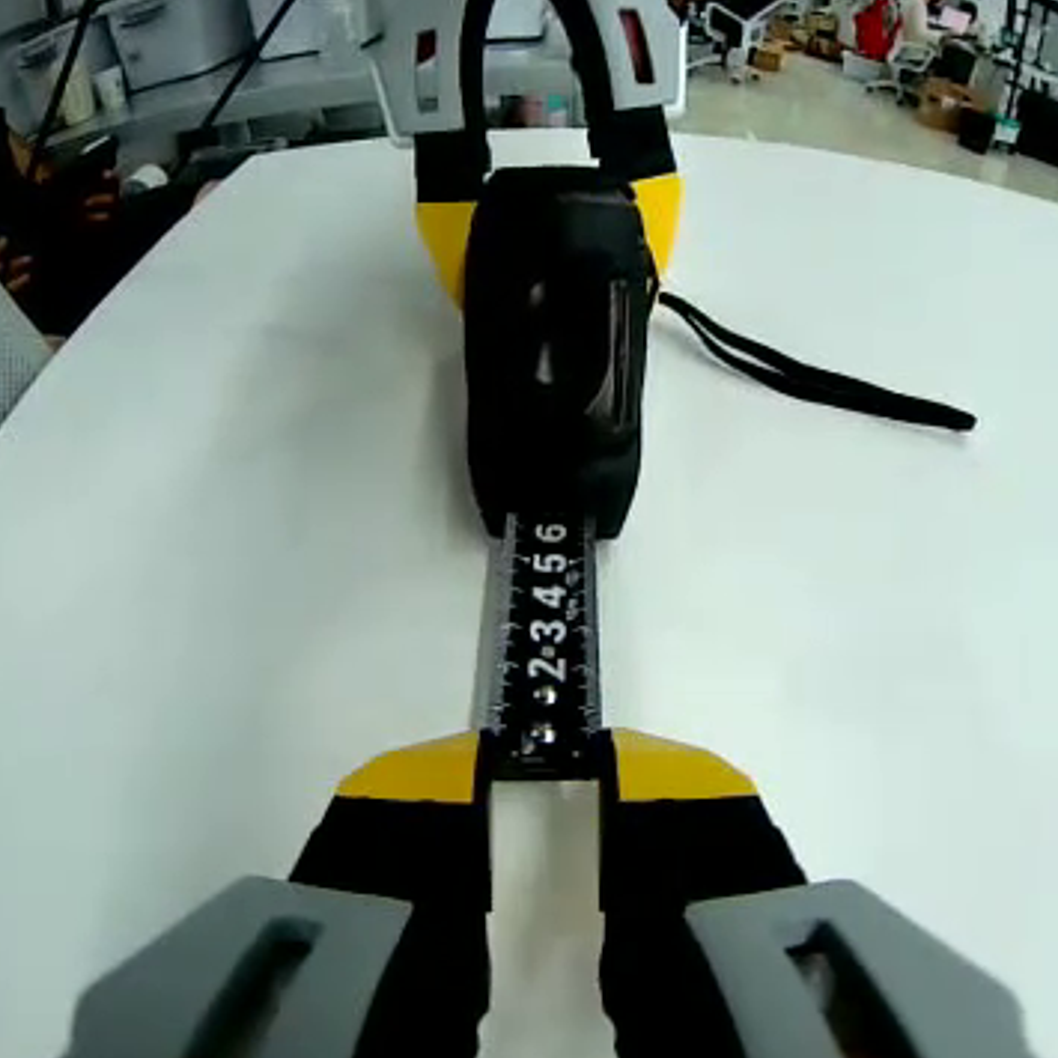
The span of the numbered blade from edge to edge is 2.3 centimeters.
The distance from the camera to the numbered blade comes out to 12.5 centimeters.
